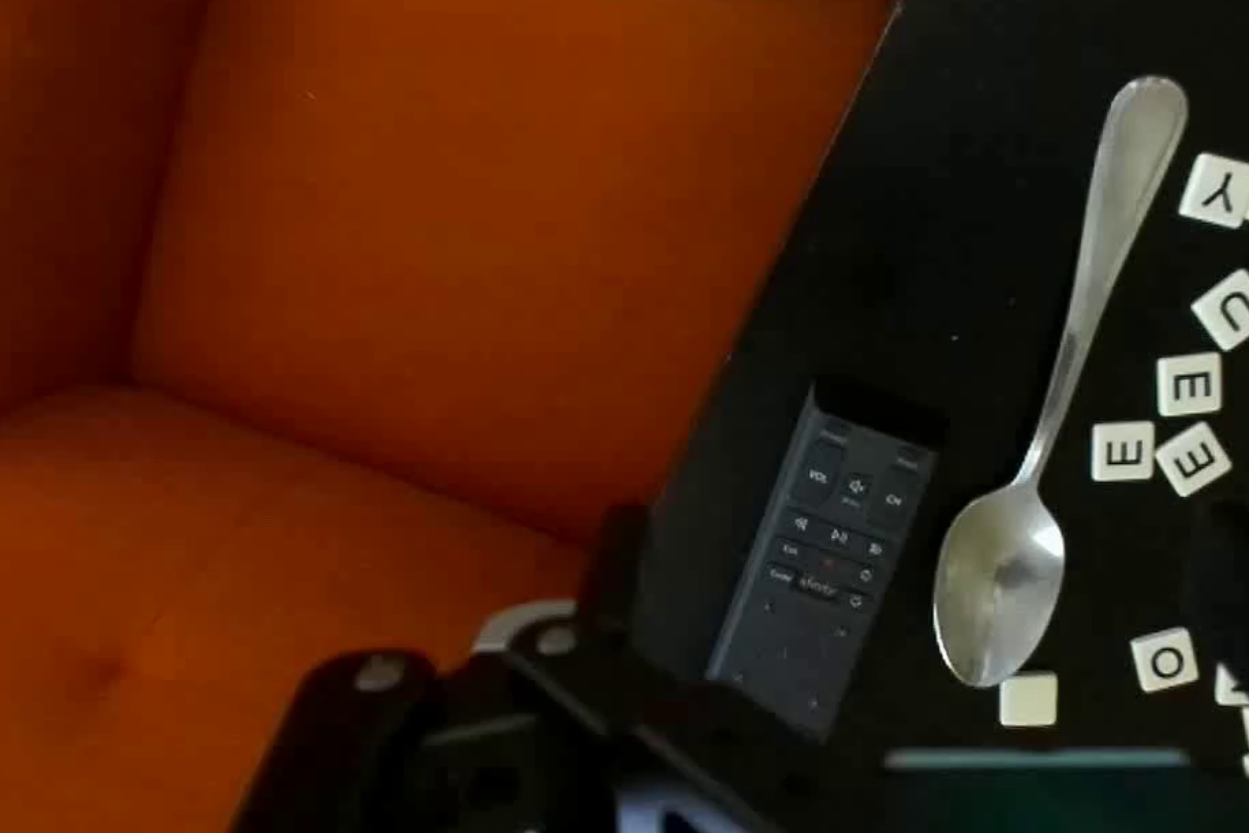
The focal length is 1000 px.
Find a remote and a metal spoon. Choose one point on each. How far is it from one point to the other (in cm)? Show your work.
Remote: pixel (825, 559), depth ≈ 32.1 cm
Metal spoon: pixel (1003, 578), depth ≈ 32.7 cm
Gap in the image plane ≈ 5.9 cm
Depth gap = 32.7 - 32.1 = 0.6 cm
Distance = sqrt(gap in the image plane^2 + depth gap^2) = sqrt(5.9^2 + 0.6^2) = 5.9 cm
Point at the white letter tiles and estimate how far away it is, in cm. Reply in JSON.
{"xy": [1188, 384], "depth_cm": 32.0}
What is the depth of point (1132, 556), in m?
0.334
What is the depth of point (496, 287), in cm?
75.8
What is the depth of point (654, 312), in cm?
75.7
